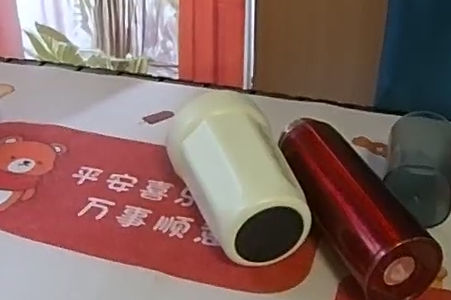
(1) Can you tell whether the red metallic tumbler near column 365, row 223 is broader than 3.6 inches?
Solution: no
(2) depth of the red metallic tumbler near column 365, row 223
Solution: 16.6 inches
